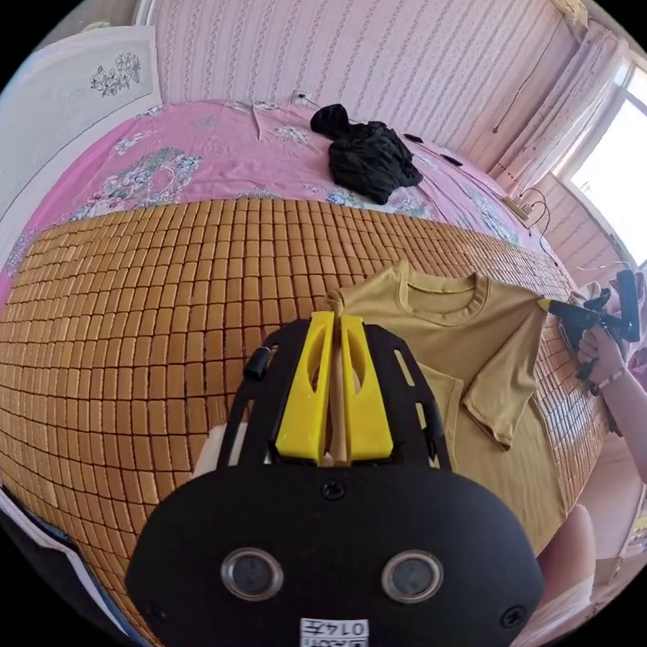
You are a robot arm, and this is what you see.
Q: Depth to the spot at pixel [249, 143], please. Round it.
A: 54 cm
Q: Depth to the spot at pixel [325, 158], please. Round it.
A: 58 cm
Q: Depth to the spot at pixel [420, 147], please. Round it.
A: 93 cm
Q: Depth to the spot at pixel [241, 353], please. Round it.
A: 27 cm
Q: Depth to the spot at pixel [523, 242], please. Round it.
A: 72 cm
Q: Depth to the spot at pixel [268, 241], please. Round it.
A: 36 cm
